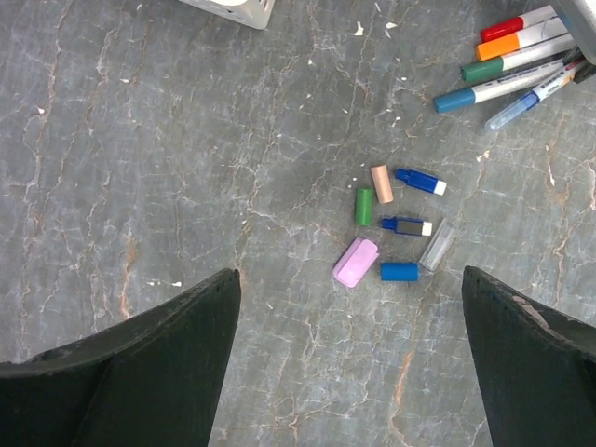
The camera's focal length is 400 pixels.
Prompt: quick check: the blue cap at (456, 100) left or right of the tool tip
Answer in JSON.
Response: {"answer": "right"}

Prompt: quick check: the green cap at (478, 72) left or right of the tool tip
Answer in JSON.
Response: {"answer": "right"}

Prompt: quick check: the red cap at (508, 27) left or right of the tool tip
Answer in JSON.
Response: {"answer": "right"}

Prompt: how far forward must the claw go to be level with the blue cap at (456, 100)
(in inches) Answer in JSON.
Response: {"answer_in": 7.7}

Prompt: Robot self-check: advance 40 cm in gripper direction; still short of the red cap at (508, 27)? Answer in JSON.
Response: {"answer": false}

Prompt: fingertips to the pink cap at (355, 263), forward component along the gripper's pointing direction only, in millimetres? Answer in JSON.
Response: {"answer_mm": 107}

